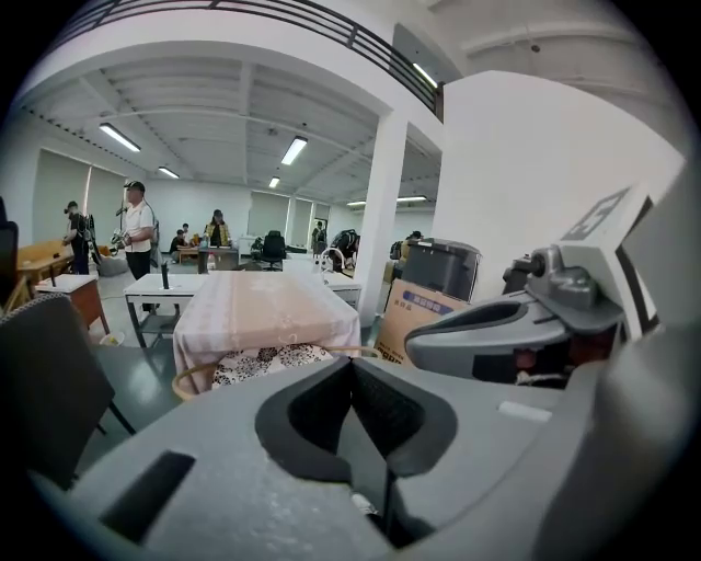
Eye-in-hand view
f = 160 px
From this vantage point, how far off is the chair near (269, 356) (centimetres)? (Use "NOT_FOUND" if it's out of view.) 56.1
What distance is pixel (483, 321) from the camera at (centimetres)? 11.3
